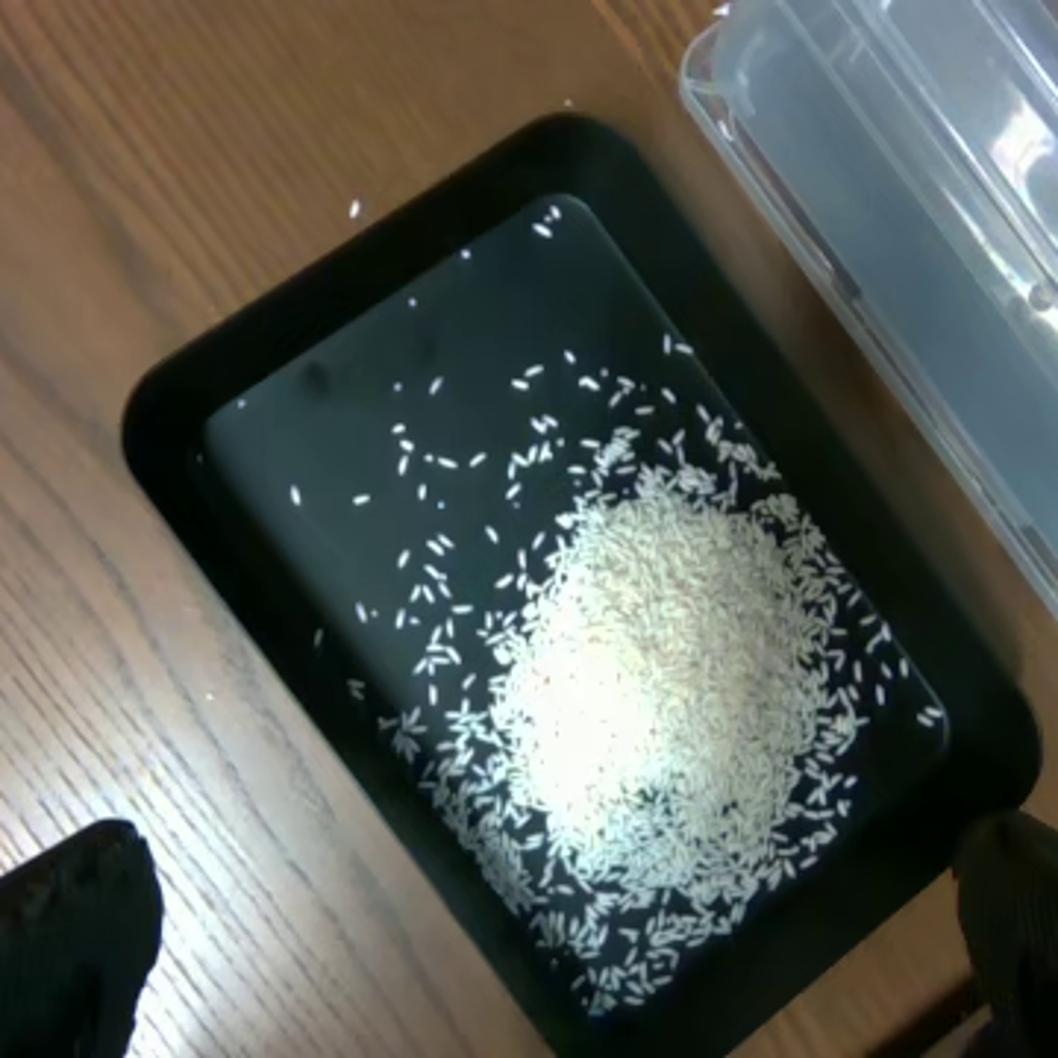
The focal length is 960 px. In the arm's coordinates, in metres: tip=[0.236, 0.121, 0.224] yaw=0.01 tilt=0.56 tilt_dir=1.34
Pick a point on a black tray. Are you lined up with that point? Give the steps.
Black tray: pixel (245, 427)
Going straight down, the gripper lands at: (447, 686)
Offset right in the image ~ -0.068 m
Offset up in the image ~ 0.086 m
Image right, in the arm's axes = (cos(yaw), sin(yaw)) = (cos(0.01), sin(0.01)) = (1.000, 0.010)
Image up, in the arm's axes = (-sin(yaw), cos(yaw)) = (-0.010, 1.000)
Move = offset right * image right + offset up * image up = -0.068 * (1.000, 0.010) + 0.086 * (-0.010, 1.000) = (-0.069, 0.085) m
Goal = tip + move = (0.236, 0.121) + (-0.069, 0.085) = (0.167, 0.206) m
Distance to move = sqrt((-0.069)**2 + 0.085**2) = 0.109 m
Lined up (within 0.02 m)? 0.109 >= 0.02, so no
